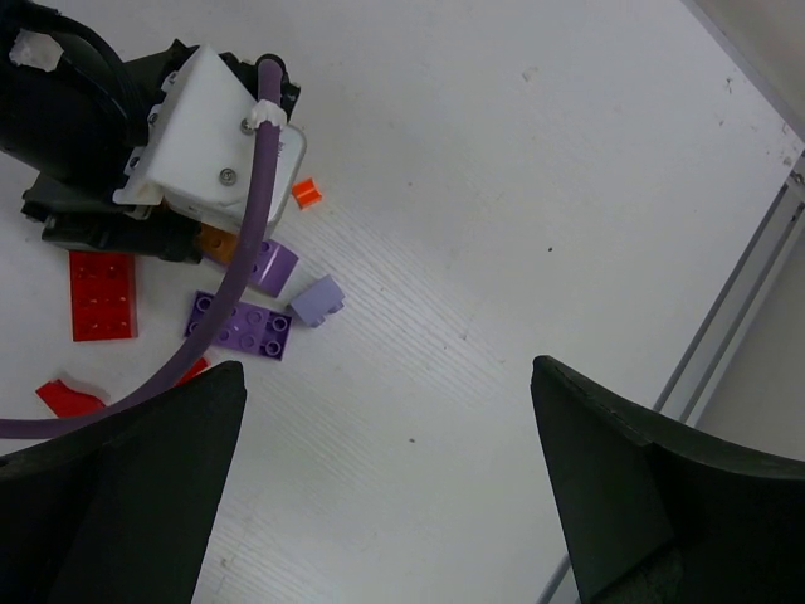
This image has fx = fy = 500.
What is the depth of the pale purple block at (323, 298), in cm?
32.0
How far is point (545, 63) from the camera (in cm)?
41.7
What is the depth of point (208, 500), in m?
0.121
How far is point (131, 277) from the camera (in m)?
0.311
